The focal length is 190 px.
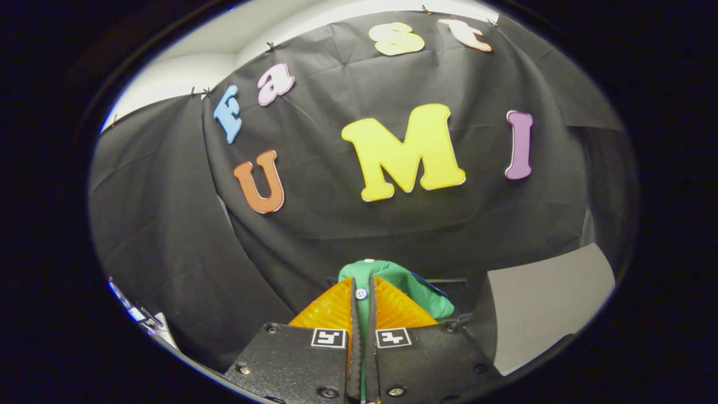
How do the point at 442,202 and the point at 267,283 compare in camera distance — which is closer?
the point at 442,202

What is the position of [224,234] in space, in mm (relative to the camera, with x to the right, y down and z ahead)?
(-735, 200, 795)

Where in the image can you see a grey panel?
(545, 300)

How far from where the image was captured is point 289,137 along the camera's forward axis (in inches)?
26.02

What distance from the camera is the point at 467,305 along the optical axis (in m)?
0.751

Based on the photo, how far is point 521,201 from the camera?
1.700 ft

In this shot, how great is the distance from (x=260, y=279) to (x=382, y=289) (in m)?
1.092

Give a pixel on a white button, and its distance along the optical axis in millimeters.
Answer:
(361, 293), 113 millimeters

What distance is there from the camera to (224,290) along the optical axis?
0.702 metres

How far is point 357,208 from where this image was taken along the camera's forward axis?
0.692m

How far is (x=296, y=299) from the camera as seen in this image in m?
0.992

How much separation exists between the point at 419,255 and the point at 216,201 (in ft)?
3.480

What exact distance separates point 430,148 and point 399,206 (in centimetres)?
25.4

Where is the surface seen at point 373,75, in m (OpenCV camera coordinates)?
(0.046, -0.501, 0.490)

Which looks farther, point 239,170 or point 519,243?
point 239,170

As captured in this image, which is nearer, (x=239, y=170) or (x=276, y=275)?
(x=239, y=170)

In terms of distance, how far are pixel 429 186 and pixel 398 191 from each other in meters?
0.111

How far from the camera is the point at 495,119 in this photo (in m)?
0.439

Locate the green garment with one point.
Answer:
[406, 280]

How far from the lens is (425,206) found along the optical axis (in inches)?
24.61
